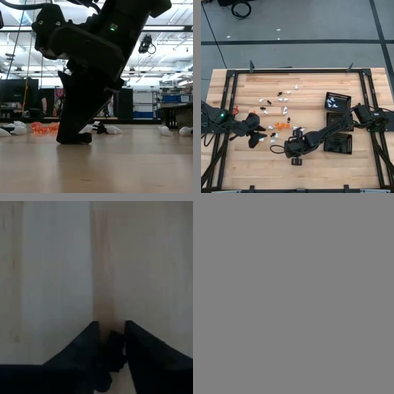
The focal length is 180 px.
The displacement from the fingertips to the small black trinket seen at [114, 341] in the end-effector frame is 0.1 centimetres to the right, 0.1 centimetres down and 1.3 centimetres back.
